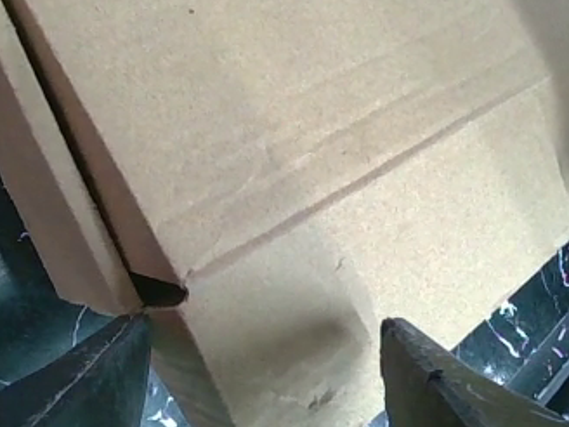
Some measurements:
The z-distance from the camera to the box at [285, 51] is 15.6 cm.
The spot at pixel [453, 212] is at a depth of 17.6 cm.
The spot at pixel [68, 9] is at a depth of 13.3 cm.
